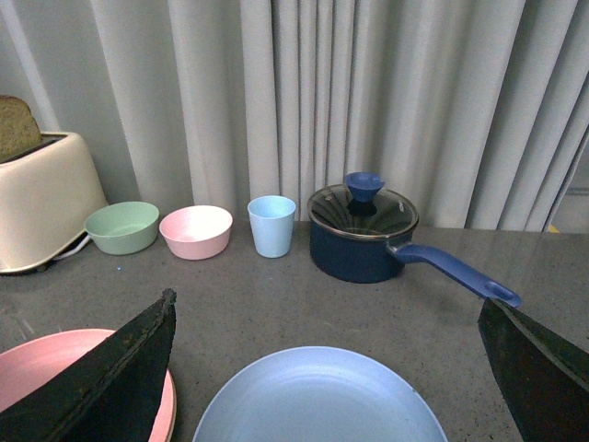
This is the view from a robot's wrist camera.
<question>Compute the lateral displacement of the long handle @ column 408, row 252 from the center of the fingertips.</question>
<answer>13.5 cm to the right.</answer>
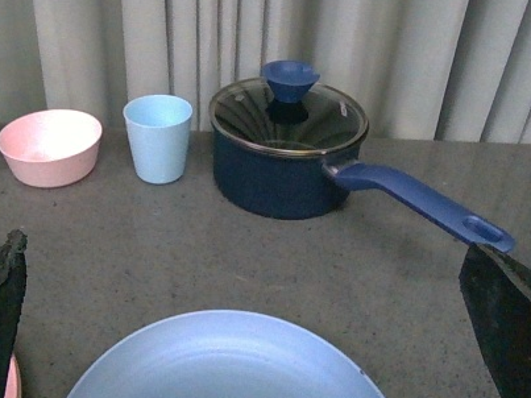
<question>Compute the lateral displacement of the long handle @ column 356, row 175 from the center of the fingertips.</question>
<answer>13.2 cm to the right.</answer>
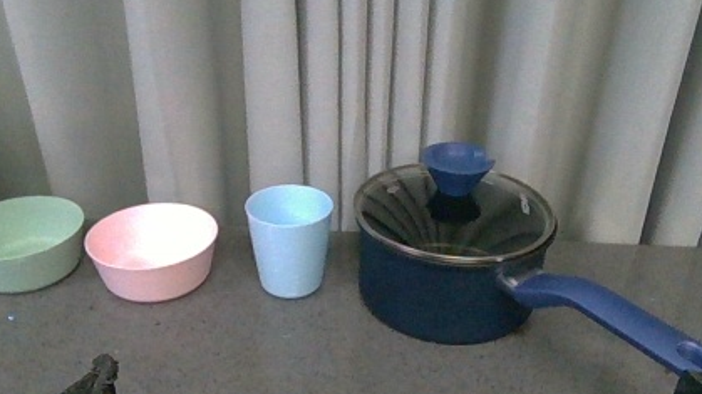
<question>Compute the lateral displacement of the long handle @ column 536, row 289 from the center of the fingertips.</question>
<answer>13.3 cm to the right.</answer>
